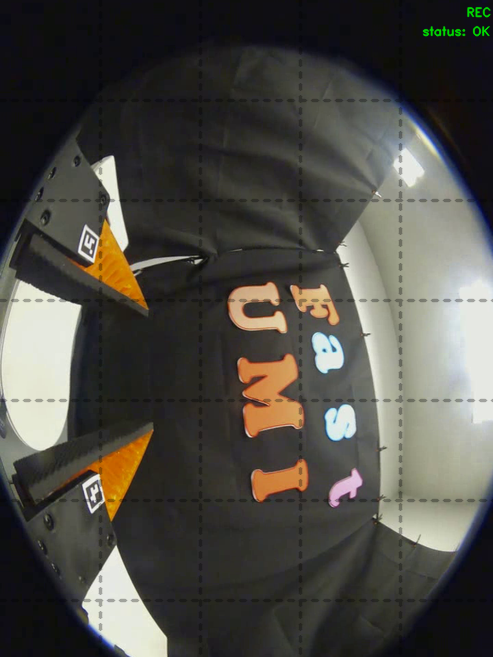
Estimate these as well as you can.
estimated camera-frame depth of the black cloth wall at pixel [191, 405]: 962 mm.
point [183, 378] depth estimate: 1019 mm.
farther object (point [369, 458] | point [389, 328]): Point [389, 328].
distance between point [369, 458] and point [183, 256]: 1890 mm.
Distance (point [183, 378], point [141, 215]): 993 mm.
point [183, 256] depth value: 1403 mm.
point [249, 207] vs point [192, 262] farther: Point [192, 262].
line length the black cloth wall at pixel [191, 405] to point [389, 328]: 1936 mm.
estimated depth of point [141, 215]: 1015 mm.
